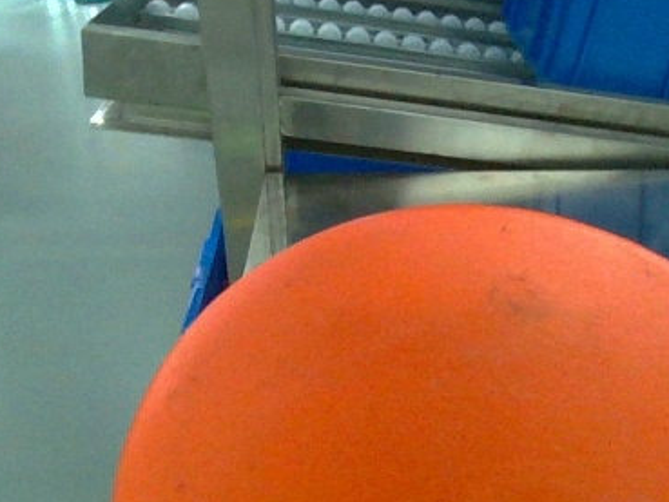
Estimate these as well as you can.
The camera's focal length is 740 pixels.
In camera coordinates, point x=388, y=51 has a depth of 36.4in.
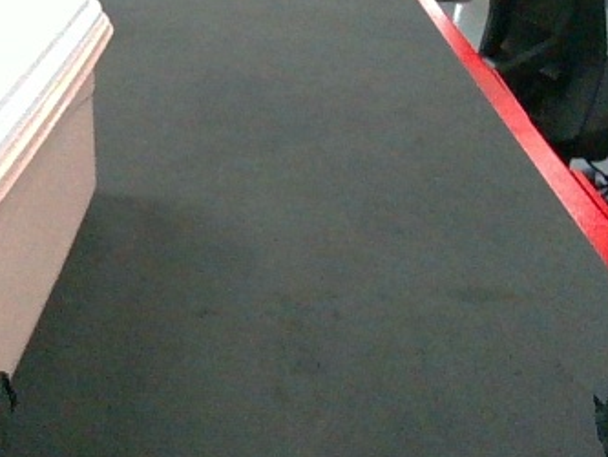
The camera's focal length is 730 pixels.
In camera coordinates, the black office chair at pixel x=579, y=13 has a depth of 63.0in.
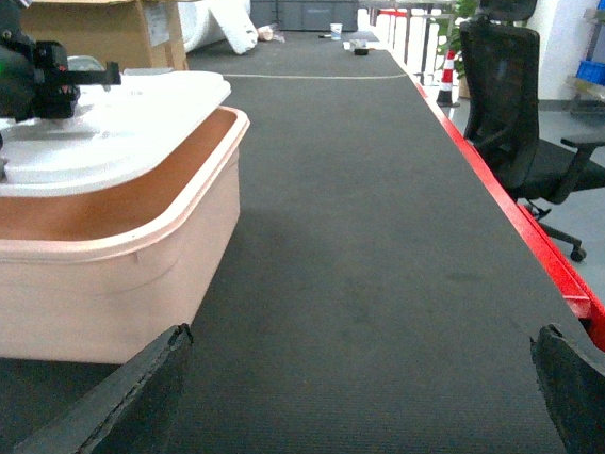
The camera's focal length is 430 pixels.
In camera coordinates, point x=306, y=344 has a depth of 15.7in.
